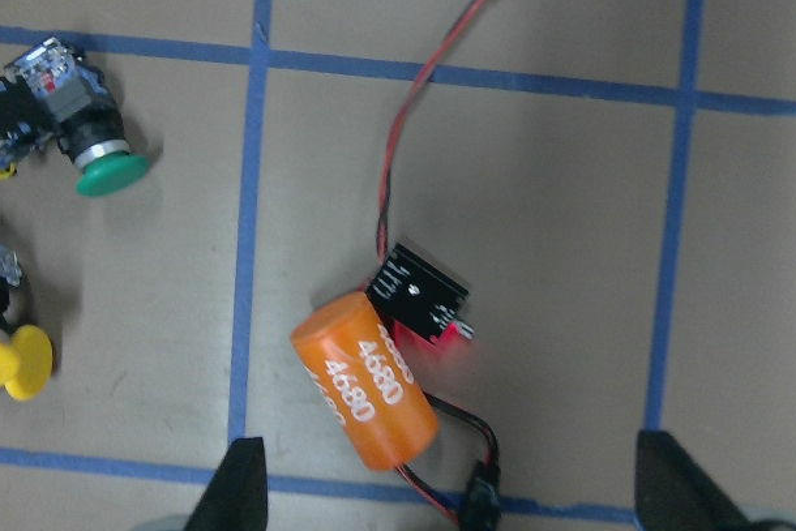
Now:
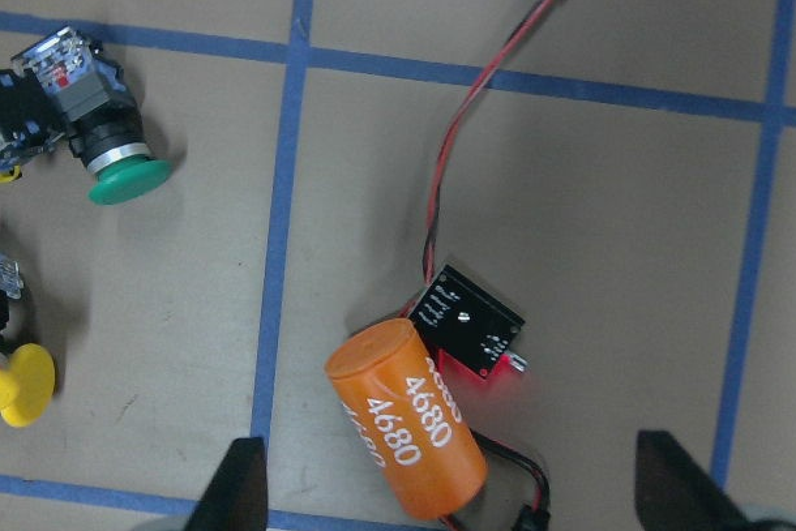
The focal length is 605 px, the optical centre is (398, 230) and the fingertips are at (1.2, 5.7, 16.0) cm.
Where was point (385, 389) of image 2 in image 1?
[341, 352]
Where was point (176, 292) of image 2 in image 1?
[159, 277]
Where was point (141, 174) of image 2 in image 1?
[122, 167]
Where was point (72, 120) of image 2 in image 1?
[59, 121]
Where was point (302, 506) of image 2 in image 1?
[278, 469]
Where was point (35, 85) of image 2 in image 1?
[26, 90]
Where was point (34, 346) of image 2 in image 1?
[33, 327]
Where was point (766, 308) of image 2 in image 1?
[688, 275]
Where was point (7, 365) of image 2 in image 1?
[8, 342]
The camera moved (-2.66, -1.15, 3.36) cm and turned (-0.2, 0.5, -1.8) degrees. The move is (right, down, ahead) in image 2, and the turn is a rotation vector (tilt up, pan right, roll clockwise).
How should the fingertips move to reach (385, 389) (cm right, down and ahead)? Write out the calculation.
Match in image 1: (341, 352)
Lens distortion: small
Corrected for the turn = (341, 352) rotated by (0.2, -0.5, 1.8) degrees = (332, 348)
Shift in x = 332 - 385 = -53 px
Pixels from centre = 332 - 398 = -66 px
Depth = (focal length × move right - pixels from centre × move ahead) / shift = (605 × (-2.66) - (-66) × 3.36) / (-53) = (-1609.3 - (-221.76)) / (-53) = -1387.54 / (-53) = 26.2 cm
Right of the camera = (x - centre x) × depth / focal length = (385 - 398) × 26.2 / 605 = -0.6 cm
Down from the camera = (y - centre y) × depth / focal length = (389 - 230) × 26.2 / 605 = 6.9 cm
Offset = (right, down, depth) - fingertips = (-0.6, 6.9, 26.2) - (1.2, 5.7, 16.0) = (-1.8, 1.2, 10.2) cm
If I closed now, would that point be between the fingertips? no
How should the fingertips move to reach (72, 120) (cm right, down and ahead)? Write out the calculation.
Match in image 1: (59, 121)
Lens distortion: small, but the point shifts too little to triangulate reliably
Estimated depth ≈ 27.3 cm
Right of the camera = (x - centre x) × depth / focal length = (72 - 398) × 27.3 / 605 = -14.7 cm
Down from the camera = (y - centre y) × depth / focal length = (120 - 230) × 27.3 / 605 = -5.0 cm
Offset = (right, down, depth) - fingertips = (-14.7, -5.0, 27.3) - (1.2, 5.7, 16.0) = (-15.9, -10.7, 11.3) cm
If I closed now, would that point be between the fingertips? no
